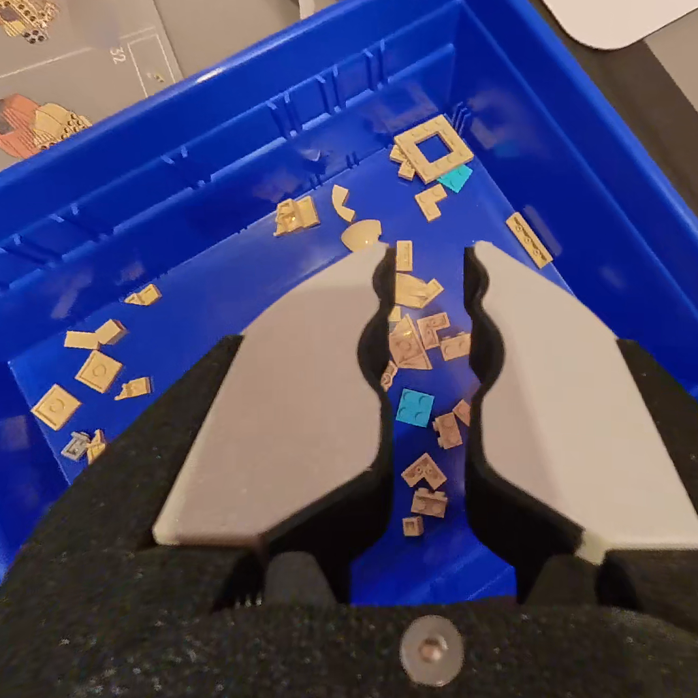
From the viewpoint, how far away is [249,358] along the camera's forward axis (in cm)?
9.4

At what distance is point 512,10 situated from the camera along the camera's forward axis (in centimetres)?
18.2

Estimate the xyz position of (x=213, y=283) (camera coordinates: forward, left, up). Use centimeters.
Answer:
(28.6, 6.6, 3.7)

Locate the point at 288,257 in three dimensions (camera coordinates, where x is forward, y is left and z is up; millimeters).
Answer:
(283, 28, 51)

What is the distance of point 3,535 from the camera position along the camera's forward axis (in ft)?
0.790

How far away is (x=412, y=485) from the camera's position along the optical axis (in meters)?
0.263

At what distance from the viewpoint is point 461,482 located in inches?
10.28

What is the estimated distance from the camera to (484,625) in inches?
2.11

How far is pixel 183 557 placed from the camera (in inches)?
2.68

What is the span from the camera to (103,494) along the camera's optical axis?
7.6 centimetres

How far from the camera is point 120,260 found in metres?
0.260

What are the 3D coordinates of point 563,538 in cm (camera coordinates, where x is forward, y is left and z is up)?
(6.5, -2.7, -2.3)
